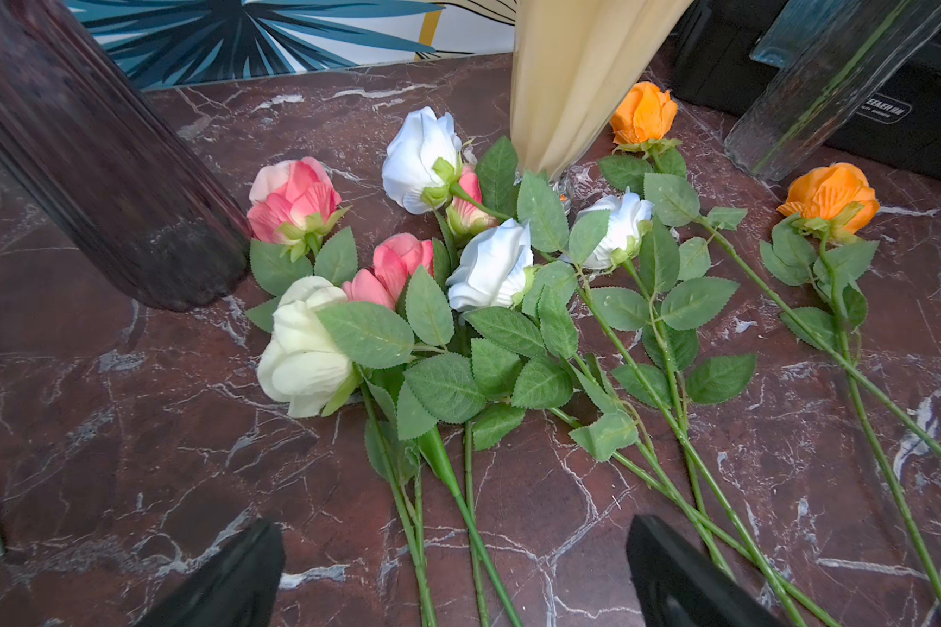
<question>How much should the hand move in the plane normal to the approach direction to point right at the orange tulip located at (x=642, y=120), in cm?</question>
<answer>19.7 cm right, then 9.3 cm up.</answer>
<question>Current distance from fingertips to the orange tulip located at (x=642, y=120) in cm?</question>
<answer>43.0 cm.</answer>
